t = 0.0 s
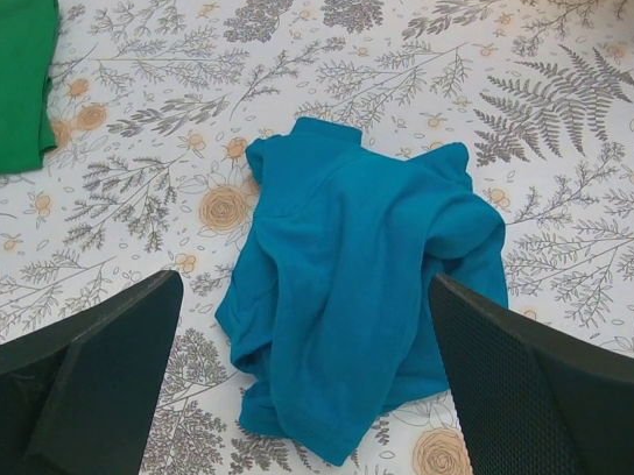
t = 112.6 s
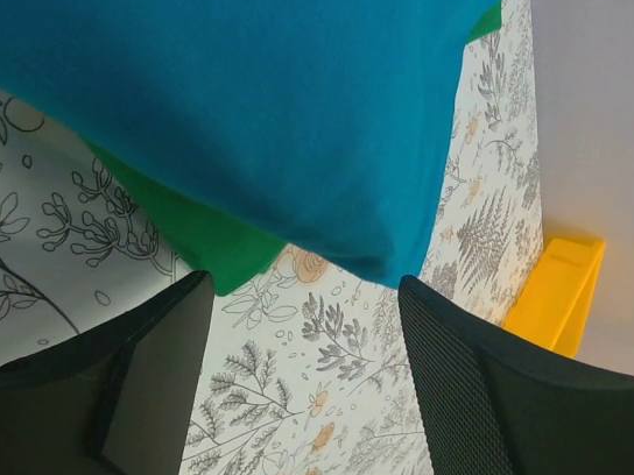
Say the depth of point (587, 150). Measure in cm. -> 46.7
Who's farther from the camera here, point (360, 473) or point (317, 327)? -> point (360, 473)
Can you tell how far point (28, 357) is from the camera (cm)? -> 7.9
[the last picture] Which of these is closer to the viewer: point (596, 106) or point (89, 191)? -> point (89, 191)
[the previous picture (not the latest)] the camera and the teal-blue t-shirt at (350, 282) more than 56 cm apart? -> No
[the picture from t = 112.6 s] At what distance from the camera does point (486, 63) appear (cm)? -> 29.0
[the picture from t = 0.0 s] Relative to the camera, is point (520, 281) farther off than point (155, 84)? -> No
